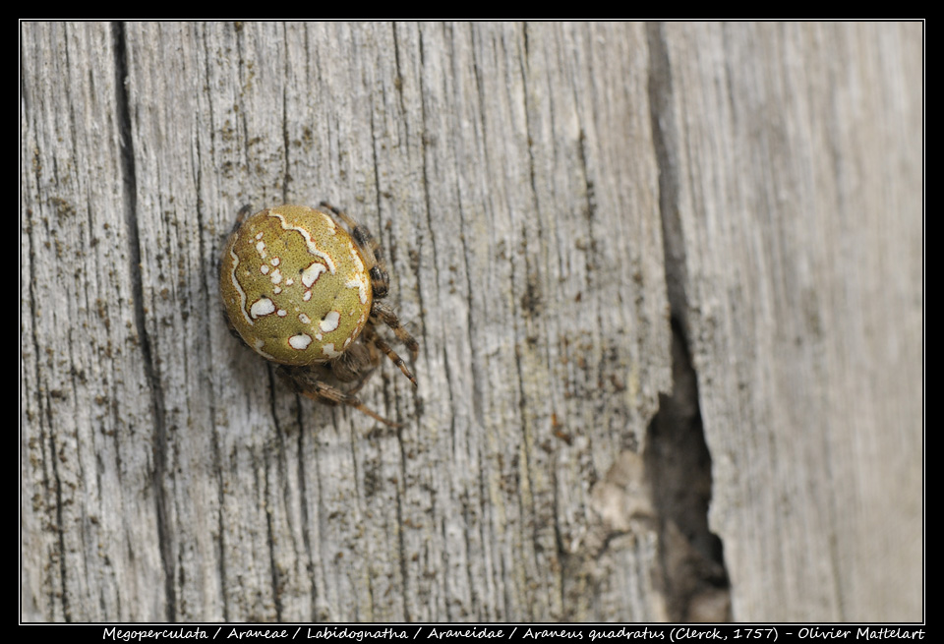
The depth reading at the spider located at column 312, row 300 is 7.0 cm.
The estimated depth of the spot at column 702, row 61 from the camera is 8.7 cm.
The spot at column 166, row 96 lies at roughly 7.0 cm from the camera.
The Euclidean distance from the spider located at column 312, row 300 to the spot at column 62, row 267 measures 2.2 cm.
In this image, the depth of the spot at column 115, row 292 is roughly 7.0 cm.
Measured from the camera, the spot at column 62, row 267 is 6.9 cm away.
